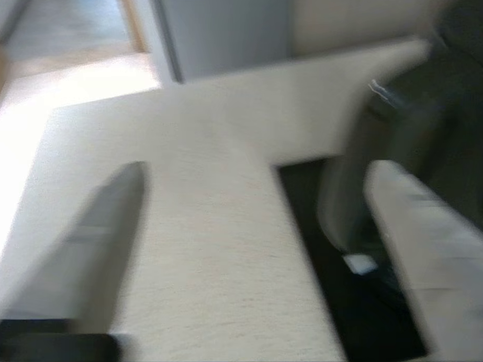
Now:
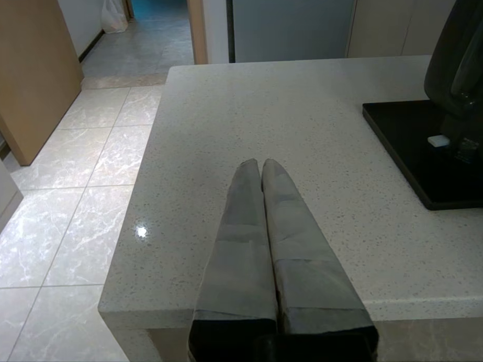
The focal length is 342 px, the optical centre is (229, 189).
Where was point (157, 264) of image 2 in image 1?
out of view
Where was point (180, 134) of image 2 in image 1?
[41, 238]
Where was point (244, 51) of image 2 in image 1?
[174, 23]
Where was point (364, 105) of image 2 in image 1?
[278, 165]
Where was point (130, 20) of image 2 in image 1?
out of view
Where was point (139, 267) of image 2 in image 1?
out of view
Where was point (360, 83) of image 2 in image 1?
[279, 114]
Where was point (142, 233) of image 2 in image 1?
out of view
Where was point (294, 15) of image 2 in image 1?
out of view
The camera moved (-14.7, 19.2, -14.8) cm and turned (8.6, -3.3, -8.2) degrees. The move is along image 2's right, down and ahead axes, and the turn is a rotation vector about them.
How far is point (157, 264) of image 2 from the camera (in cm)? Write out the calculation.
Match in image 1: out of view, so can't triangulate
Estimated depth ≈ 38.9 cm
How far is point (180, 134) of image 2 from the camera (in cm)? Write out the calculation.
Match in image 1: (41, 238)
Lens distortion: small
Corrected for the turn = (41, 238) rotated by (-8.6, 3.3, 8.2) degrees = (53, 263)
Disparity in y = 263 − 134 = 129 px
Pixels from centre = 263 − 189 = 74 px
Depth = (focal length × move down − pixels from centre × move ahead) ÷ disparity = (342 × 19.2 − 74 × (-14.8)) ÷ 129 = (6566.4 − (-1095.2)) ÷ 129 = 7661.6 ÷ 129 = 59.4 cm
